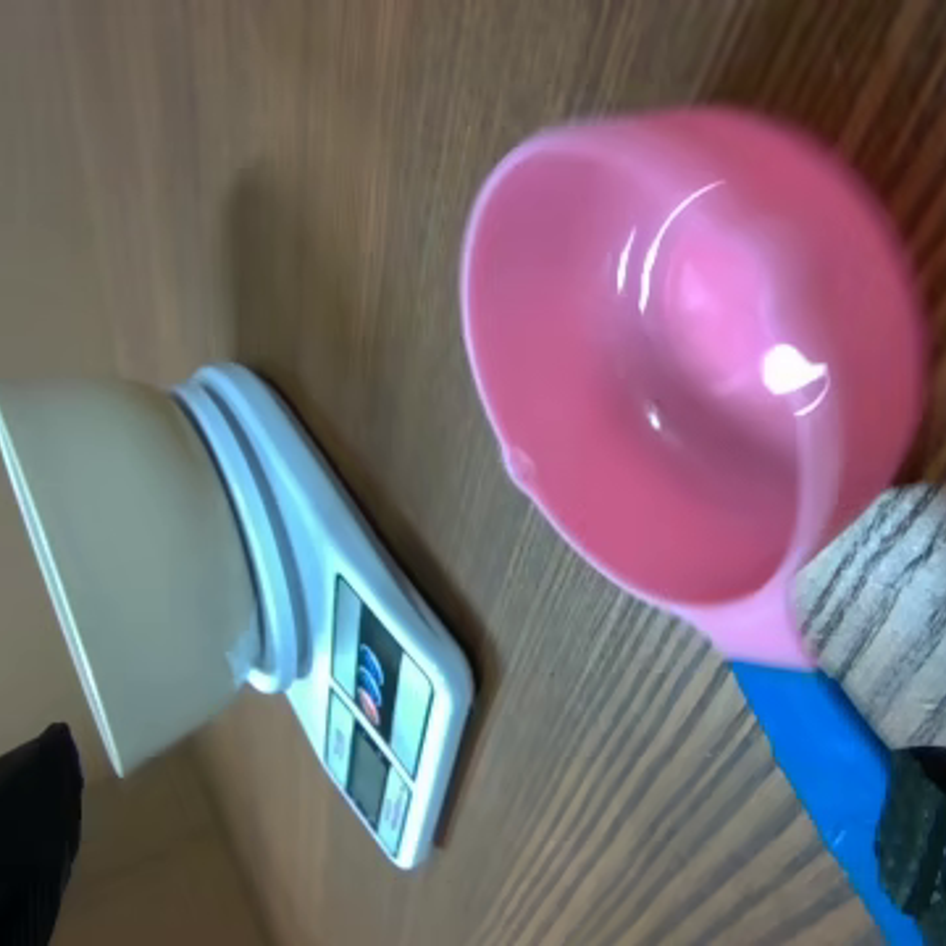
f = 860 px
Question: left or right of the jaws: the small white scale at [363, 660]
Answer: I'm going with left.

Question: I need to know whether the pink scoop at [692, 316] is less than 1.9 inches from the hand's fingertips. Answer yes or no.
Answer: No

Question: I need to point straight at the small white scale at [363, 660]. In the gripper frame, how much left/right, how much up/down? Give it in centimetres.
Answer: Move 4.7 centimetres to the left and 11.6 centimetres down.

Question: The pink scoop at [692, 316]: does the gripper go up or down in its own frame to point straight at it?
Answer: For pointing at the pink scoop at [692, 316], the required vertical shift in the gripper frame is up.

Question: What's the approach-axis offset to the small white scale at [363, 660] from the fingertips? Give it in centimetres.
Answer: It's 17.5 centimetres.

